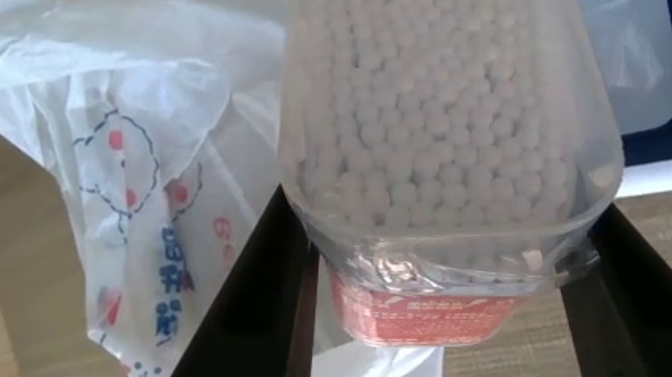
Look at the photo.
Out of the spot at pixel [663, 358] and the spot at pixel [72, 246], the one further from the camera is the spot at pixel [72, 246].
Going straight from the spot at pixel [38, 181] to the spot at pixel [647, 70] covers 54.1 centimetres.
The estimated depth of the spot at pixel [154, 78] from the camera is 37.1 centimetres.
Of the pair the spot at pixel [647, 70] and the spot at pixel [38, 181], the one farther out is the spot at pixel [38, 181].
